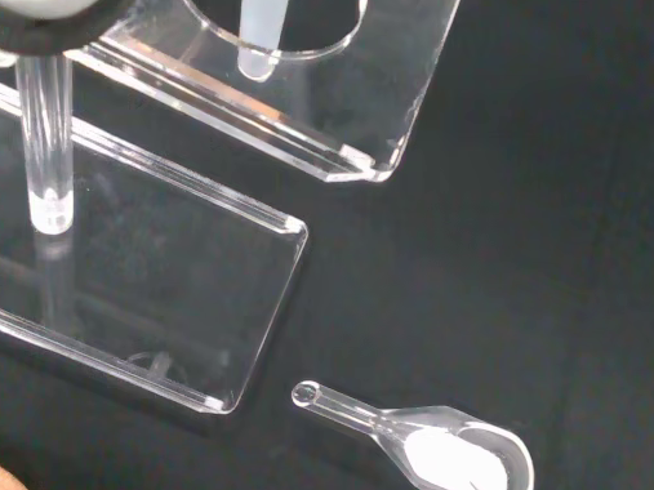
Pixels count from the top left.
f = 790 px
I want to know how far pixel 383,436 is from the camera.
32.4 cm
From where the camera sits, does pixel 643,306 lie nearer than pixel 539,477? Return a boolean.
false
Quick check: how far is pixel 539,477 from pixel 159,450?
16.2 cm
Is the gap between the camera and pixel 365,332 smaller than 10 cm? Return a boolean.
false
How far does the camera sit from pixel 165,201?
34.8 cm
